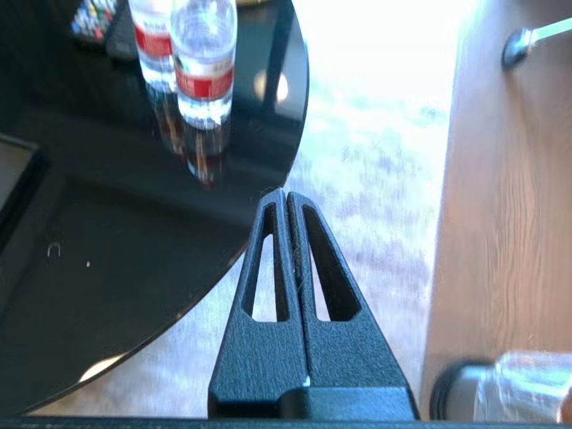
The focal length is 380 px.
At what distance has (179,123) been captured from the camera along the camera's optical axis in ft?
1.583

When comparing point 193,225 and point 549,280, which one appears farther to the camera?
point 549,280

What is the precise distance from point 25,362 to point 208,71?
1.112ft

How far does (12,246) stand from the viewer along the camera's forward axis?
0.392 m

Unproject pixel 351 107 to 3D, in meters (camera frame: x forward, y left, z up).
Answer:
(1.092, -0.180, 0.297)

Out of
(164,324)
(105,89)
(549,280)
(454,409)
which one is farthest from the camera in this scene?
(549,280)

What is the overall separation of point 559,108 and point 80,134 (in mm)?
1321

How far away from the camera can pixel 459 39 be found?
125.5cm

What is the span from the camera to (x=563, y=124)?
1.190m

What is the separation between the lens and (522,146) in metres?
1.143

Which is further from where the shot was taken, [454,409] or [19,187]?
[454,409]

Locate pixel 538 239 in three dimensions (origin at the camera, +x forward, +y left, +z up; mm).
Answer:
(1040, -648, -65)

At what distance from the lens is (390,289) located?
2.992 ft

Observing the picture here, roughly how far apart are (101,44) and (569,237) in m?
1.170

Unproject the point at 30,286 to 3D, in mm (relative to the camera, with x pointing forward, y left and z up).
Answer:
(380, 265, -75)

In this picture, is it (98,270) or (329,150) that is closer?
(98,270)

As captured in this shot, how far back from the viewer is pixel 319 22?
3.921 feet

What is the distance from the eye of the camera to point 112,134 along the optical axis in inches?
18.16

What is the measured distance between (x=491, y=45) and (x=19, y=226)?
4.573ft

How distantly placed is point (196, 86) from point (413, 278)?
714 millimetres

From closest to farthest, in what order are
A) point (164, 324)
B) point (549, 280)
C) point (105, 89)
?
1. point (164, 324)
2. point (105, 89)
3. point (549, 280)

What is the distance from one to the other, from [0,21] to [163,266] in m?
0.421

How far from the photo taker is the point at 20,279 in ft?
1.249
